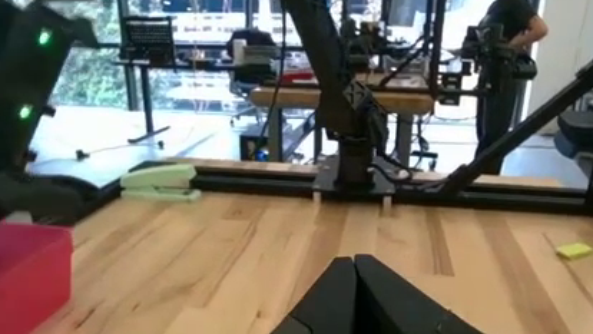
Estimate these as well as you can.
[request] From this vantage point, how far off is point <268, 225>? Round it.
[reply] It's 62 cm away.
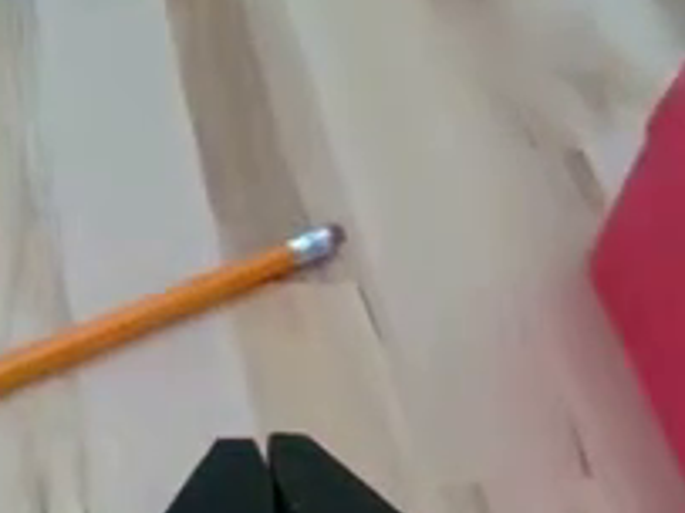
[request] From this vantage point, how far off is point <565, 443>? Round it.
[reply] It's 30 cm away.
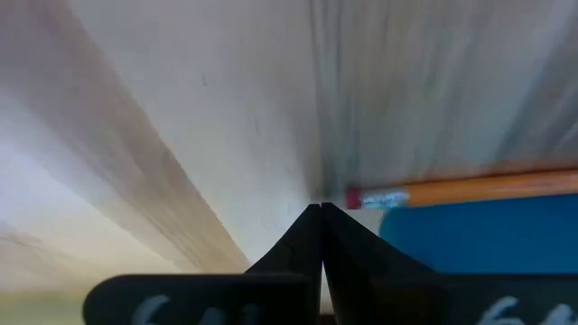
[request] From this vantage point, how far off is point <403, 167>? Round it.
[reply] It's 9 cm away.
